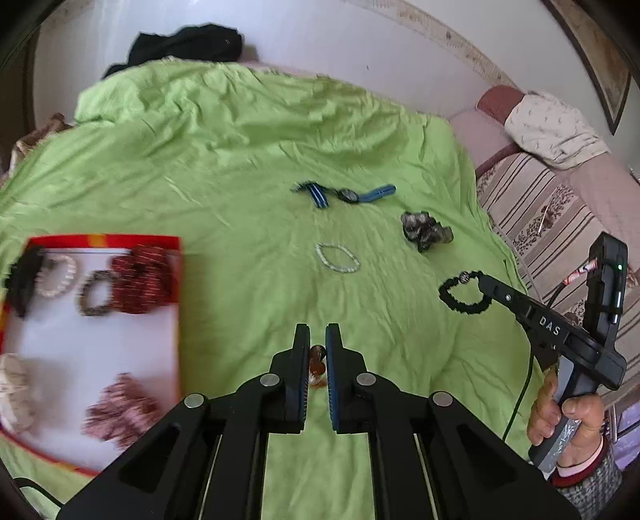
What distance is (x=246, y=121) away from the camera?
42.7cm

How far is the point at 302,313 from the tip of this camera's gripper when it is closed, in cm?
15.2

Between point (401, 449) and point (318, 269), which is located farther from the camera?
point (318, 269)

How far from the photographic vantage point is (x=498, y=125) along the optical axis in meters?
0.57

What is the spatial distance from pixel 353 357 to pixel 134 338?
0.22 metres

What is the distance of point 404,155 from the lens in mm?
537

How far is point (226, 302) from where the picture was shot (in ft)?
0.84

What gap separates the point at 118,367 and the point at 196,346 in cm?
8.8

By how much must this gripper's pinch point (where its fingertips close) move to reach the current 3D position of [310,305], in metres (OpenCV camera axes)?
(-0.009, 0.012, 0.160)

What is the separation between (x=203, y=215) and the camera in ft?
1.05

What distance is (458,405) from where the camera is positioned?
5.9 cm

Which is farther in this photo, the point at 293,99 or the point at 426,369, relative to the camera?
the point at 293,99

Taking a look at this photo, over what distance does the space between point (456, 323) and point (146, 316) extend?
16.70 inches

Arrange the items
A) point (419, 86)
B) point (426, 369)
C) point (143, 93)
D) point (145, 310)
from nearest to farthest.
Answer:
point (145, 310) < point (426, 369) < point (143, 93) < point (419, 86)

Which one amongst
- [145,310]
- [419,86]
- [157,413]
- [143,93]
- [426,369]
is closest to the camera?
[157,413]

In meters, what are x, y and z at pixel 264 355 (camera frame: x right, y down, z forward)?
(-0.055, 0.090, 0.234)

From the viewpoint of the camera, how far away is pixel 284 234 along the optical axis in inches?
13.75

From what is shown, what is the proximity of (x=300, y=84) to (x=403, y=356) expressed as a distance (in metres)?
0.55

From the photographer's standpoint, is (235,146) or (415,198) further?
(415,198)

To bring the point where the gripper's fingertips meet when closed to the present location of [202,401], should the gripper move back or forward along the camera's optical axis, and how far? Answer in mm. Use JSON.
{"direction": "back", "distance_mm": 66}

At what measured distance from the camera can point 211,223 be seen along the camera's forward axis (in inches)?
12.53

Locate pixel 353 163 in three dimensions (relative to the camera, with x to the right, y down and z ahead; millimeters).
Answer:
(80, -233, 515)

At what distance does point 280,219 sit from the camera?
1.196 ft

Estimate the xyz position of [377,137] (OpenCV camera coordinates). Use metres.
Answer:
(0.137, -0.303, 0.506)

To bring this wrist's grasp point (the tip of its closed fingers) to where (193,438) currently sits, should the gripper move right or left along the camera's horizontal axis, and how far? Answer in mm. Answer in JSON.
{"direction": "left", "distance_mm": 35}

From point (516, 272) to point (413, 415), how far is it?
636mm

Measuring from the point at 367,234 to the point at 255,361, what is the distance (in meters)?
0.29
